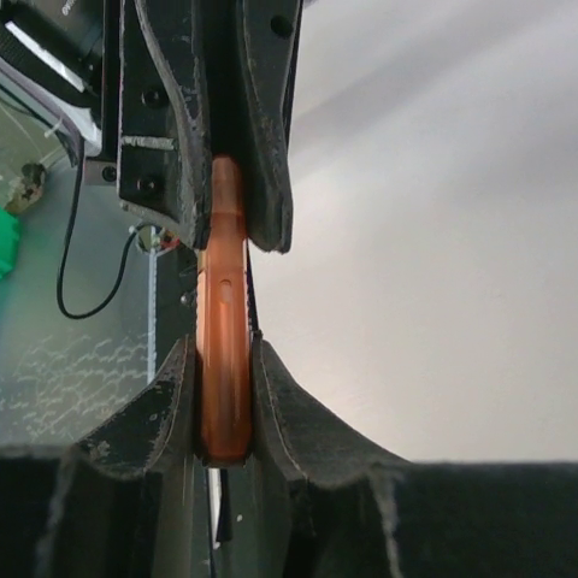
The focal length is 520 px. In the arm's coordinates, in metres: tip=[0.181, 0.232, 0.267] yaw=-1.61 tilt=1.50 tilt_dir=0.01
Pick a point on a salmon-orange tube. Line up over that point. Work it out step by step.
Salmon-orange tube: pixel (222, 295)
Going straight down, the gripper lands at: (456, 501)
Gap right in the picture ≈ 0.014 m (measured in the arm's xy plane; from this camera angle, the point appears left of the landing spot)
Gap up in the picture ≈ 0.001 m
Picture right, in the arm's axes = (cos(yaw), sin(yaw)) = (cos(-1.61), sin(-1.61)) = (-0.039, -0.999)
Picture up, in the arm's axes = (-sin(yaw), cos(yaw)) = (0.999, -0.039)
Move = gap right * picture right + gap up * picture up = 0.014 * (-0.039, -0.999) + 0.001 * (0.999, -0.039) = (0.000, -0.014) m
Goal = tip + move = (0.181, 0.232) + (0.000, -0.014) = (0.181, 0.218) m
Length of the move = sqrt(0.000^2 + (-0.014)^2) = 0.014 m
Already lined up (within 0.02 m)? 0.014 < 0.02, so yes
